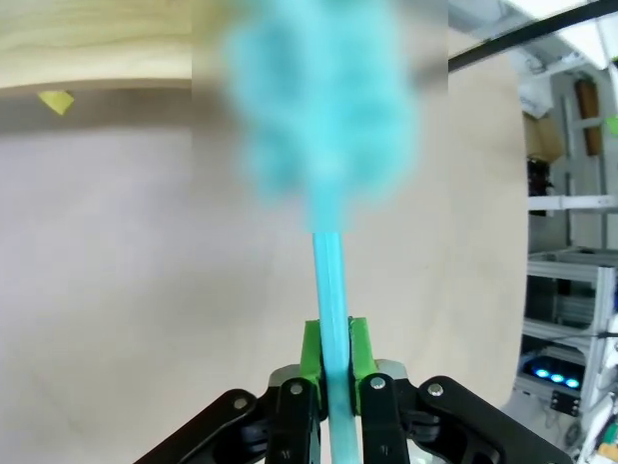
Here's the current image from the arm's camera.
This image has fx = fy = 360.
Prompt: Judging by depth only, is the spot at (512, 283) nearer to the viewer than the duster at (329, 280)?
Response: No.

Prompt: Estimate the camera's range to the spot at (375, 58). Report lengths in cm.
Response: 10.6 cm.

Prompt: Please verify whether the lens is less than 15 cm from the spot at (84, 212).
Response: No.

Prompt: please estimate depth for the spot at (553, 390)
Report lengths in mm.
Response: 1282 mm.

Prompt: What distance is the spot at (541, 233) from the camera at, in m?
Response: 2.003 m.

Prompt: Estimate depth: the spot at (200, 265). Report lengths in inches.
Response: 13.0 in.

